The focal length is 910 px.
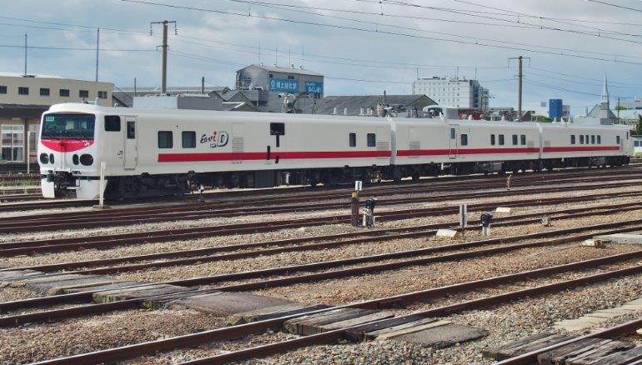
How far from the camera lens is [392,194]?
33.8m

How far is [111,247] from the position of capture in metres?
18.2

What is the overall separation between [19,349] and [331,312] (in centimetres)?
373

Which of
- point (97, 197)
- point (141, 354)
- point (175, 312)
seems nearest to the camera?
point (141, 354)

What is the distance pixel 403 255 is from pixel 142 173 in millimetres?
14315

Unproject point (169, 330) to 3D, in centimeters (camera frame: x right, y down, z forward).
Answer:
(-172, 168, 1041)

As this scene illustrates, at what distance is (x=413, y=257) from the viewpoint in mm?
17318

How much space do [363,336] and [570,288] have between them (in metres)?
5.09

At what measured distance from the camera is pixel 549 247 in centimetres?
1914

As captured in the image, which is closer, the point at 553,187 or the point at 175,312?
the point at 175,312

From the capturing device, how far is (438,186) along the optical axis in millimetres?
38822

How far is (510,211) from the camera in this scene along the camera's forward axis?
89.8ft

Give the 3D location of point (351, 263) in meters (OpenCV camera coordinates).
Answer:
(0.54, 1.44, 16.21)

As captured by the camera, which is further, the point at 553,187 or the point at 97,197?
the point at 553,187

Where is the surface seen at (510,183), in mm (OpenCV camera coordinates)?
(8559, 56, 41297)

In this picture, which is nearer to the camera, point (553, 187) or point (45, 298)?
point (45, 298)

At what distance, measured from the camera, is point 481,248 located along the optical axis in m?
18.7

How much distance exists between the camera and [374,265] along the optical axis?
15.7m

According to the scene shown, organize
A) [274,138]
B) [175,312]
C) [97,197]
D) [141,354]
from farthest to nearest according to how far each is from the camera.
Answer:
[274,138]
[97,197]
[175,312]
[141,354]

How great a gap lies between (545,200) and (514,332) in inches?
854

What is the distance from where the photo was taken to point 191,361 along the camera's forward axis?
866cm

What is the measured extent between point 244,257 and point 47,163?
46.8 ft

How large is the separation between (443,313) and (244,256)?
603 centimetres
